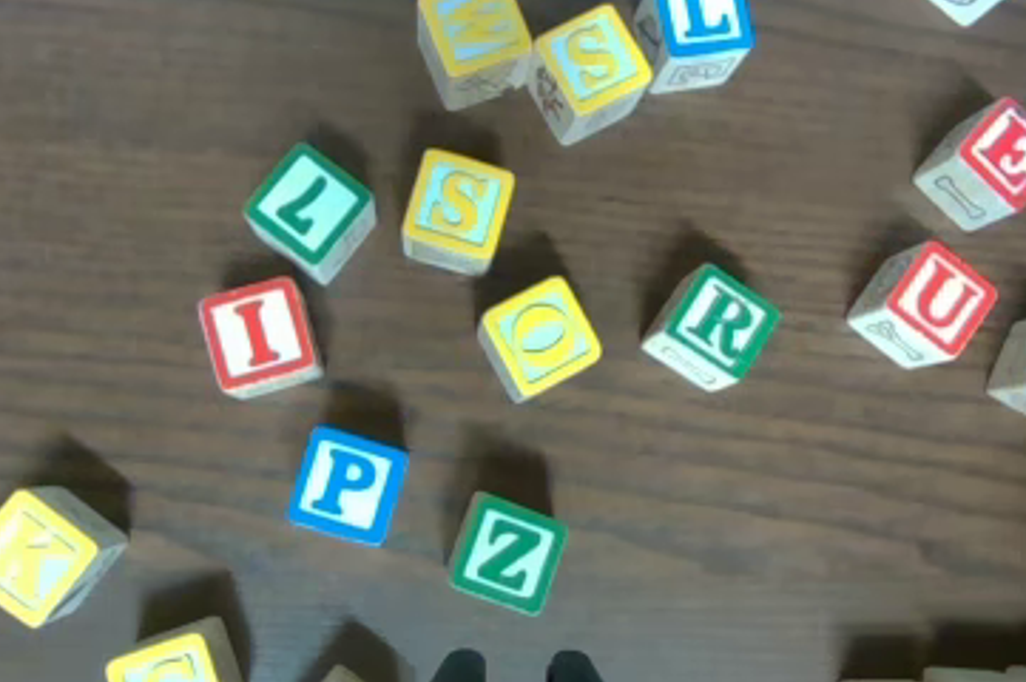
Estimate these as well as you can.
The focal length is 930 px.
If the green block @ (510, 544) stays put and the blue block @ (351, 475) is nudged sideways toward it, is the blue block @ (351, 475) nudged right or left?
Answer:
Right
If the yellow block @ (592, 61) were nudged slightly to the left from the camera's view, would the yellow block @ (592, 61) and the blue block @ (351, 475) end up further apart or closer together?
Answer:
Closer together
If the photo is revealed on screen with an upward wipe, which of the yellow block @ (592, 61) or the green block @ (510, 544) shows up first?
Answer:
The green block
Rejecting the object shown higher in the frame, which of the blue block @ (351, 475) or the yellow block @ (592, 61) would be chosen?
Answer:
The blue block
